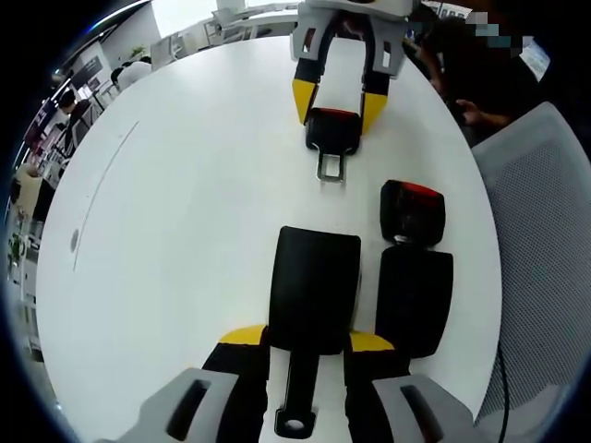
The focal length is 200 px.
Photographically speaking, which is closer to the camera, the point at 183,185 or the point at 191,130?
the point at 183,185

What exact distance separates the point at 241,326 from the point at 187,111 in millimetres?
282

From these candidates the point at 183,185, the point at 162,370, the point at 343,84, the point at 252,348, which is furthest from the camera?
the point at 343,84

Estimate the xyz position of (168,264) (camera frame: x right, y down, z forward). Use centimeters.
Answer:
(-11.5, 2.5, 13.8)

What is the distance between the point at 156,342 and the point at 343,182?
21.8 centimetres

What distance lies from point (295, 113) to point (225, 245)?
6.27 inches

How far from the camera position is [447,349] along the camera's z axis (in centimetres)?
11.4

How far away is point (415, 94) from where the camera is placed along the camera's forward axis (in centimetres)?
22.0

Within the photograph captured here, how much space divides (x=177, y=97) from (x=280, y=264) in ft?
1.135

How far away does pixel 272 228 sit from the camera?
148 millimetres

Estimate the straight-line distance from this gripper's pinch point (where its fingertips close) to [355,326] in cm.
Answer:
3.5

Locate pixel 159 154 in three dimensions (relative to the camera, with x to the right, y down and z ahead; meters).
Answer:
(-0.177, -0.099, 0.177)

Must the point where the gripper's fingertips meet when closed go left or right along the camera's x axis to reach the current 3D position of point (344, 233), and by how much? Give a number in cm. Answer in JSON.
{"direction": "right", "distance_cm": 2.8}

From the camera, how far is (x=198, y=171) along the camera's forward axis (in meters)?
0.166

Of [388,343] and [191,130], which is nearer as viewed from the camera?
[388,343]

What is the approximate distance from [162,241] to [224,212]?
67 mm

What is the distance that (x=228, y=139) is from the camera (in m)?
0.178

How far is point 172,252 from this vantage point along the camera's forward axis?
14.1 centimetres

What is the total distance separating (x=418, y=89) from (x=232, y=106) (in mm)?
309

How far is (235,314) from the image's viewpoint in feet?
0.418

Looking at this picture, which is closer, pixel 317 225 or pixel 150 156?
pixel 317 225

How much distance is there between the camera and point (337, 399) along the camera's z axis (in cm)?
10.7

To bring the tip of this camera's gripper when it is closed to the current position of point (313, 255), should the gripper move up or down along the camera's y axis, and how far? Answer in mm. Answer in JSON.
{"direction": "up", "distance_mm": 47}

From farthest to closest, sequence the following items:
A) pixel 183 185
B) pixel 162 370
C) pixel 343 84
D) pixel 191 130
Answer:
pixel 343 84
pixel 191 130
pixel 183 185
pixel 162 370

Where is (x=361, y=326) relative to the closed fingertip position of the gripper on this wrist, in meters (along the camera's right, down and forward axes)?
(0.038, 0.007, 0.010)

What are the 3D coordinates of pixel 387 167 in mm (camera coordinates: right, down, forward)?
(80, -64, 166)

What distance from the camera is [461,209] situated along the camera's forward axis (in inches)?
6.08
